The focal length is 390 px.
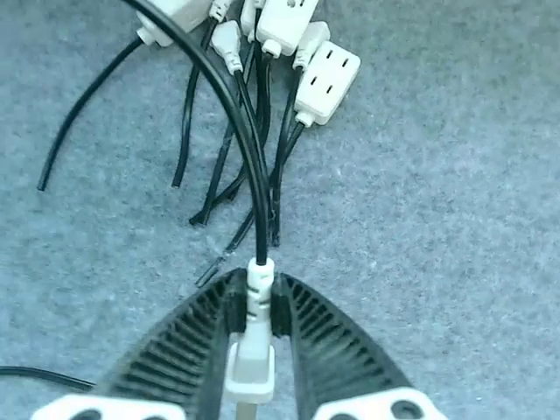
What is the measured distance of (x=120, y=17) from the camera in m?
0.290

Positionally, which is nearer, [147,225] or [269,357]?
[269,357]

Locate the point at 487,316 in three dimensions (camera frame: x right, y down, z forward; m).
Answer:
(0.130, 0.070, 0.261)

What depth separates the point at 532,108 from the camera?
0.930 ft

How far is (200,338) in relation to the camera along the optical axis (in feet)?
0.314

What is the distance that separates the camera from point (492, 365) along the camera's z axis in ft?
0.841

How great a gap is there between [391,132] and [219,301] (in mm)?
209

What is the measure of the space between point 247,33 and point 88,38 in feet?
0.383

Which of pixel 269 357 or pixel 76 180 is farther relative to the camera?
pixel 76 180

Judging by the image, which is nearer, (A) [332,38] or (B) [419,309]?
(B) [419,309]

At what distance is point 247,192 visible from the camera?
0.276 metres

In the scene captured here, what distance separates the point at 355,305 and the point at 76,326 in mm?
187

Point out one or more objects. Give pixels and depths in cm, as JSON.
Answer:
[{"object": "white two-prong plug", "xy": [252, 350], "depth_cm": 12.6}]

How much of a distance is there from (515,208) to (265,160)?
0.176 m

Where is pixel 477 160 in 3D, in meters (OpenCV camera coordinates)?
(0.131, -0.035, 0.279)

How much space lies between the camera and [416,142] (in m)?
0.280

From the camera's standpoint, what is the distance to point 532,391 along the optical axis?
0.832 ft

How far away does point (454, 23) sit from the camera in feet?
0.956
